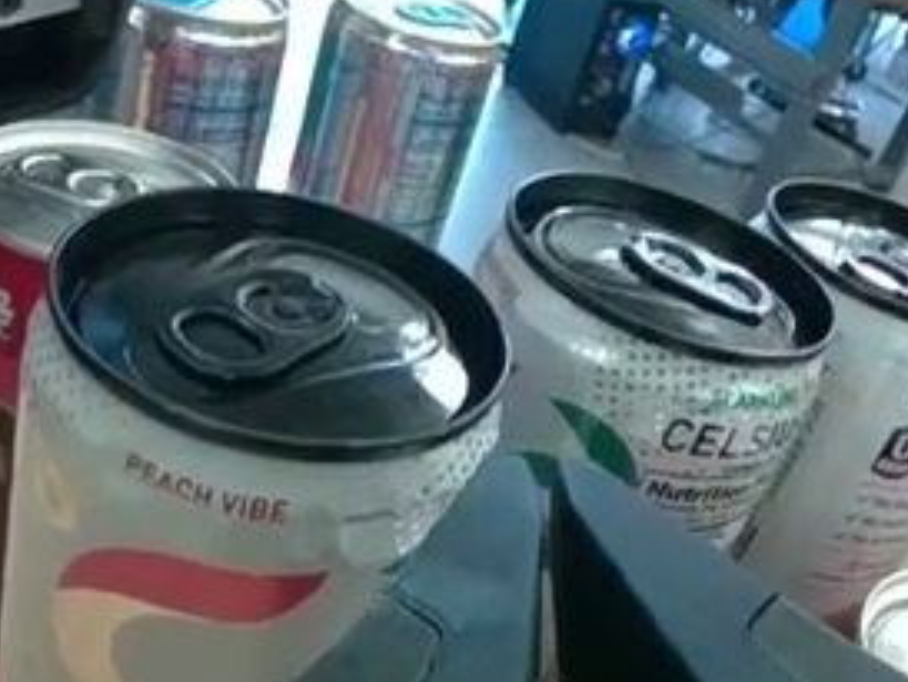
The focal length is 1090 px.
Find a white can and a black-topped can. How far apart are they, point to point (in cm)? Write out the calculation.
White can: at (264, 354), depth ≈ 12.0 cm
Black-topped can: at (663, 307), depth ≈ 15.8 cm
Gap in the image plane ≈ 5.2 cm
Depth gap = 15.8 − 12.0 = 3.8 cm
Straight-line distance = √(gap in the image plane² + depth gap²) = √(5.2² + 3.8²) = 6.4 cm
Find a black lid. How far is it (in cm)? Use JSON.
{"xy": [886, 251], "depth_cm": 20.2}
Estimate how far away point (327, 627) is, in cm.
12.1
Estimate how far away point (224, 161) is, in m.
0.289
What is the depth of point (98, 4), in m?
0.204
